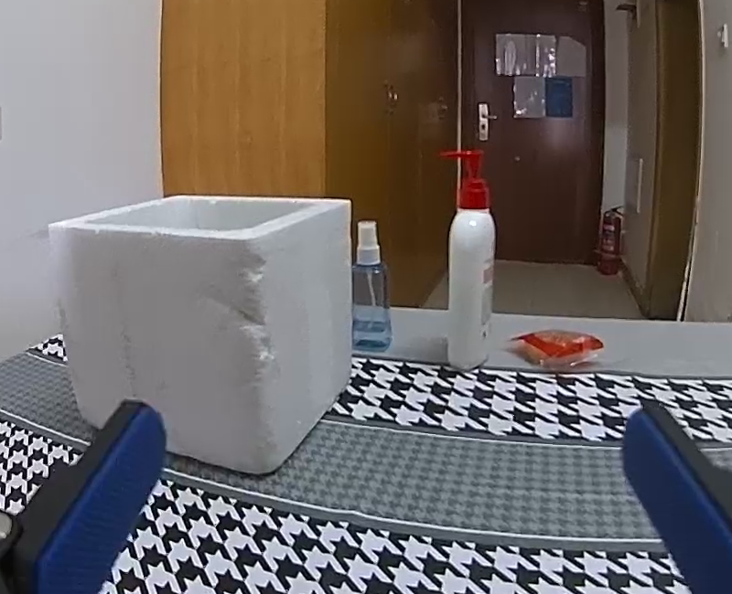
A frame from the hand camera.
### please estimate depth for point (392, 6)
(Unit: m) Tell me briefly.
The camera is separated from point (392, 6) by 2.06 m.

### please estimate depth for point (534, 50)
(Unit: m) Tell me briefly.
The camera is separated from point (534, 50) by 3.53 m.

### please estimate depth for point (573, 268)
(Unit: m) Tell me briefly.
The camera is separated from point (573, 268) by 3.76 m.

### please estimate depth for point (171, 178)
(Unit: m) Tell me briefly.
The camera is separated from point (171, 178) by 1.76 m.

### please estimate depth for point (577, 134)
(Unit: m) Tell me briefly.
The camera is separated from point (577, 134) by 3.61 m.

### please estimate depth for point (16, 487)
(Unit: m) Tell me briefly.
The camera is separated from point (16, 487) by 0.32 m.

